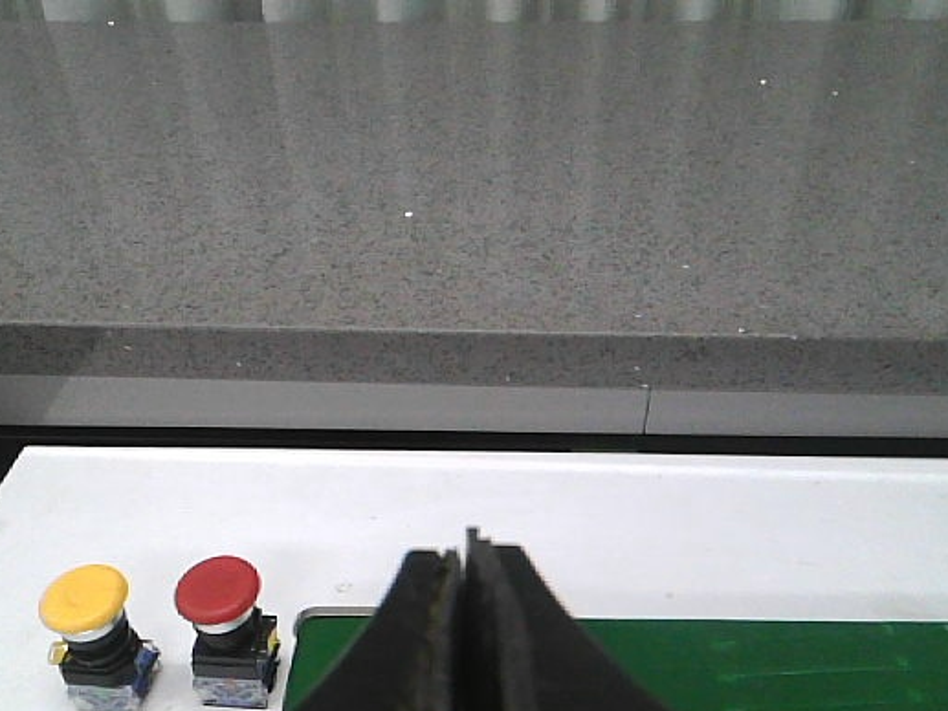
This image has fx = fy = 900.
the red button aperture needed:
37 mm
